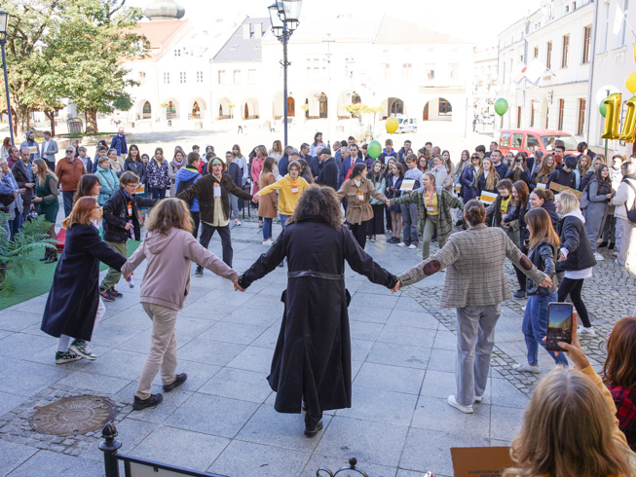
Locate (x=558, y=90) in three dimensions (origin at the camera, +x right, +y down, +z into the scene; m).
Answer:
(12.77, -7.89, 29.95)

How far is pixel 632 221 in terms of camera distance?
31.6ft

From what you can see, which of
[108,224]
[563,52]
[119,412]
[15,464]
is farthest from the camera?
[563,52]

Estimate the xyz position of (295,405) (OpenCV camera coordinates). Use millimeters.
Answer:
(-179, 1327, 4490)

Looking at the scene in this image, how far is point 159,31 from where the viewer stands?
70.7 metres

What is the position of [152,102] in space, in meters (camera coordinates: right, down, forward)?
(-19.41, -15.93, 65.62)

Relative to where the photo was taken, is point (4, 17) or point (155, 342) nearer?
point (155, 342)

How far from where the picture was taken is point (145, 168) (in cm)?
1315

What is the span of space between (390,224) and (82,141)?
28852mm

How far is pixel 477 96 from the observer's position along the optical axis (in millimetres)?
71267

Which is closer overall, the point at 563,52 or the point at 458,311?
the point at 458,311

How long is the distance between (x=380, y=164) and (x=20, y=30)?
2796 cm

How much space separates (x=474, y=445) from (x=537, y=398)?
2.81 metres

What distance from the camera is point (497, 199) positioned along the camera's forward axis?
28.9 feet

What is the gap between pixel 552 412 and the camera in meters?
1.95

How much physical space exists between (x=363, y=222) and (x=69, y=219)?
573cm

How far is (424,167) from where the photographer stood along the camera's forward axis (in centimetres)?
1180

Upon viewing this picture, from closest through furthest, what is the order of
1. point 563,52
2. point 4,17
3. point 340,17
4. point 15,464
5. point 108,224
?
point 15,464 → point 108,224 → point 4,17 → point 563,52 → point 340,17

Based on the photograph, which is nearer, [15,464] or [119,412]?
[15,464]

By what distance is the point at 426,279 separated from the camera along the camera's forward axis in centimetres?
951

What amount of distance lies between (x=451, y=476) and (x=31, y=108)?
35.4m

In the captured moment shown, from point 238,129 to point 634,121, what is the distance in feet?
136

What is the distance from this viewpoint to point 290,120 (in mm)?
59740
